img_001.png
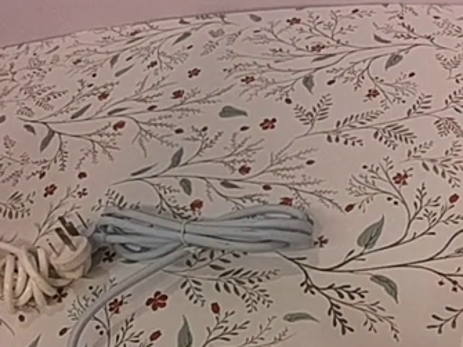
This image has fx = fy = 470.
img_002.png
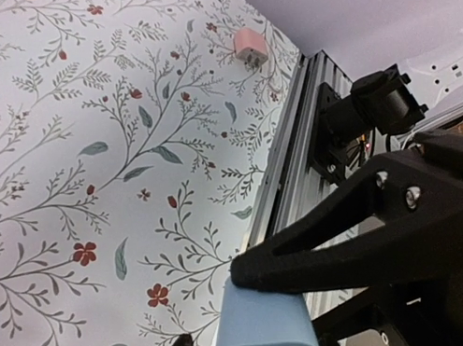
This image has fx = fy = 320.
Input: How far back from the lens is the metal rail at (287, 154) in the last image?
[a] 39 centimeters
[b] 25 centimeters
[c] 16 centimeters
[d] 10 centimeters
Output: [a] 39 centimeters
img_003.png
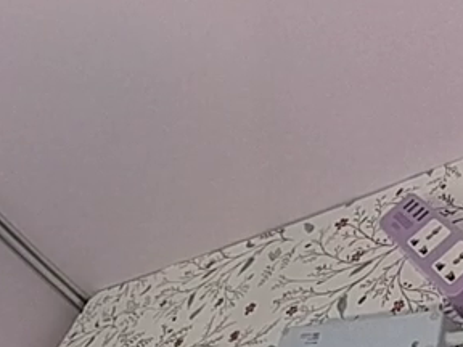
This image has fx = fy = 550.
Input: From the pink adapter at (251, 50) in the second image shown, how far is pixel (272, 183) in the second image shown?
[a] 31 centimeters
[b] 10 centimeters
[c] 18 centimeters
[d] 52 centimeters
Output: [c] 18 centimeters
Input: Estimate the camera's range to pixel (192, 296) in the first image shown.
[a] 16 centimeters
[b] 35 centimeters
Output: [b] 35 centimeters
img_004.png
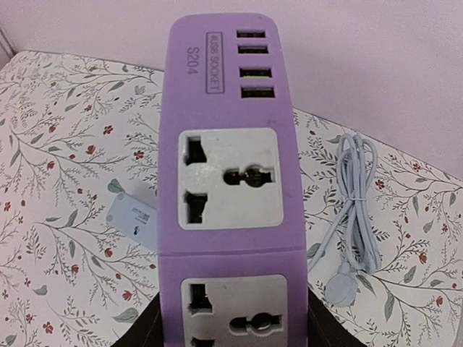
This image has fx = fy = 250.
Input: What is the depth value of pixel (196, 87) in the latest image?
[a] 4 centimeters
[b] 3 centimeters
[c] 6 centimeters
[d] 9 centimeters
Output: [d] 9 centimeters
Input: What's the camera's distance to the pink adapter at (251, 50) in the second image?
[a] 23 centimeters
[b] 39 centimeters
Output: [b] 39 centimeters
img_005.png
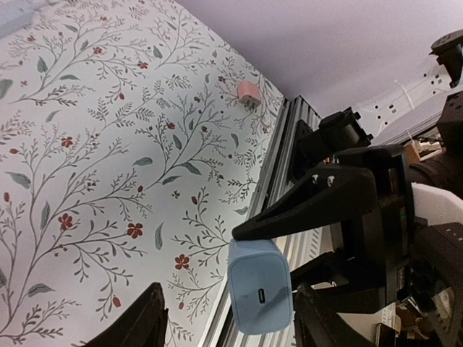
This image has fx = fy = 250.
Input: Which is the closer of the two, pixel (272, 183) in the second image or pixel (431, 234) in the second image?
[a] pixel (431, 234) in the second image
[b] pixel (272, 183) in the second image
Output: [a] pixel (431, 234) in the second image
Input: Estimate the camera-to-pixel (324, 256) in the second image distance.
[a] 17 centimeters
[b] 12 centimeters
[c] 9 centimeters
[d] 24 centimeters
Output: [c] 9 centimeters
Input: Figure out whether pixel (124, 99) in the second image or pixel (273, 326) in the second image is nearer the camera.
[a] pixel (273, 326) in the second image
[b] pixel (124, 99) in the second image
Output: [a] pixel (273, 326) in the second image
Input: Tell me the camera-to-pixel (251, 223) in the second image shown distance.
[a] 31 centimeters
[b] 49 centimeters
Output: [a] 31 centimeters
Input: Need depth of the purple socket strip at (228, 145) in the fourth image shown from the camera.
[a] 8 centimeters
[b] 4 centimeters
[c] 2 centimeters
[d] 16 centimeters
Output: [a] 8 centimeters
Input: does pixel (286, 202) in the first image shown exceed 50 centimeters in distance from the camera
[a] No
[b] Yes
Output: [a] No
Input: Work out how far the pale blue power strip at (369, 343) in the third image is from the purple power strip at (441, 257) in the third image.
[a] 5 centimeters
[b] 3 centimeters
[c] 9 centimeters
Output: [c] 9 centimeters
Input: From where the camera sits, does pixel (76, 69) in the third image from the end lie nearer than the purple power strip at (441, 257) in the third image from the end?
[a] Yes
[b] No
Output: [b] No
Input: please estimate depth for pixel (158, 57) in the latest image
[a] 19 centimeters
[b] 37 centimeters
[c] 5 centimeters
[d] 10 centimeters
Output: [b] 37 centimeters
